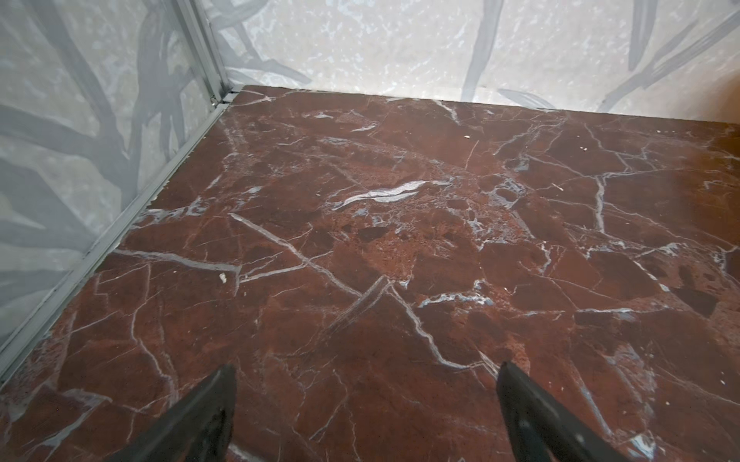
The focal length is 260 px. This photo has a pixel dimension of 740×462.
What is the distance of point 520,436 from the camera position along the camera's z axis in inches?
3.21

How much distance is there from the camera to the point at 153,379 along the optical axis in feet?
0.512

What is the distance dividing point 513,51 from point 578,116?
0.122m

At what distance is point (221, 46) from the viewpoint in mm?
380

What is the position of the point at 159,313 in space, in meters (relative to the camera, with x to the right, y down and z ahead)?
(-0.145, 0.054, 0.179)

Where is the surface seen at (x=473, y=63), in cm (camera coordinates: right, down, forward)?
(14.9, -22.1, 36.7)

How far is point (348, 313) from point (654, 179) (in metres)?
0.354

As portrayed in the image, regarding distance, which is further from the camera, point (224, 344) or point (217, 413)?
point (224, 344)

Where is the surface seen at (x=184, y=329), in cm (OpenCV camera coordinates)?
(-12.4, 6.3, 17.3)

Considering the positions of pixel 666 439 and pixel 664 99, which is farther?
pixel 664 99

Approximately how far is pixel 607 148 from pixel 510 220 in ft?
0.634

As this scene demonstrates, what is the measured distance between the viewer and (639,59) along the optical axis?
1.135 ft

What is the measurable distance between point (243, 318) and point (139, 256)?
106 mm

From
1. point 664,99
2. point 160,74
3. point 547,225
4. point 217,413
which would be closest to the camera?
point 217,413

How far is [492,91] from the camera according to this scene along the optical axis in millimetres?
391

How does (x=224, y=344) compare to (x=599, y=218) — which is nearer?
(x=224, y=344)

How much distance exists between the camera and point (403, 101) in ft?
1.195

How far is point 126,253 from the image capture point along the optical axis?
206 mm

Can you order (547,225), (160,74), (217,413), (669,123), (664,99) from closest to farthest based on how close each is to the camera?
(217,413), (547,225), (160,74), (669,123), (664,99)

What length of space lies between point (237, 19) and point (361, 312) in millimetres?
405

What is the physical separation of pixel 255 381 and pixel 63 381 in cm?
11.4

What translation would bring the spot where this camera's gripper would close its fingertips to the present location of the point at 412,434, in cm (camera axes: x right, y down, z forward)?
(2.4, 5.6, 4.9)

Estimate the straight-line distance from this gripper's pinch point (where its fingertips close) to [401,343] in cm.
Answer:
8.3

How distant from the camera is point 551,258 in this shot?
0.216 meters

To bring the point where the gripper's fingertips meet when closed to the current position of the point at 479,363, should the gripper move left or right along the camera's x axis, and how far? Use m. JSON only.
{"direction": "right", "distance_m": 0.071}

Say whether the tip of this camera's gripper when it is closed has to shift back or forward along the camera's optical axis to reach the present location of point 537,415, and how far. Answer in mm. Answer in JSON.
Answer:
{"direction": "back", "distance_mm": 24}

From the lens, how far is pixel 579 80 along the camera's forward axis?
0.369 meters
